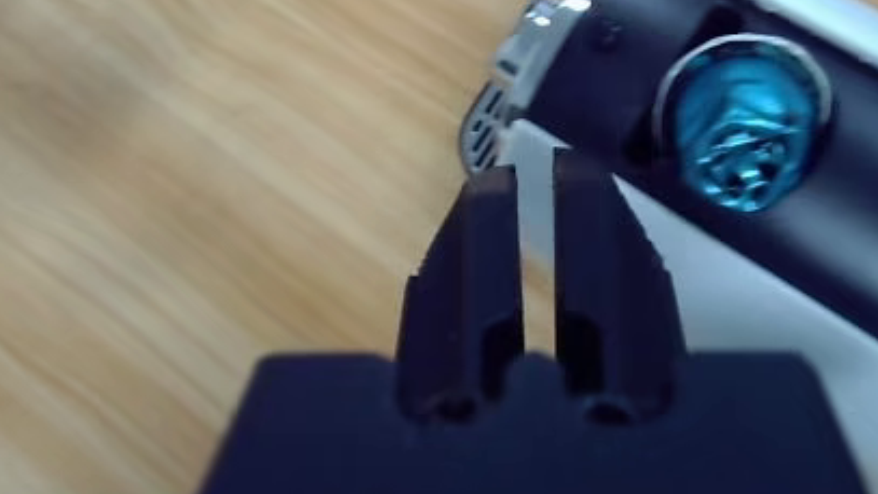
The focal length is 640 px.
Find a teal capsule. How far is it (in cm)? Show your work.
Location: (747, 124)
Edge pixels: (701, 196), (781, 36)
Span in the image = sqrt((781 - 701)^2 + (196 - 36)^2) = 179 px
Real span: about 3.6 cm
Distance from the camera = focal length * real span / span in the image = 640 * 3.6 / 179 = 12.9 cm
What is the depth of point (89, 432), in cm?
37.6
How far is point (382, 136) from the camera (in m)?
0.377
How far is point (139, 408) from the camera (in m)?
0.374
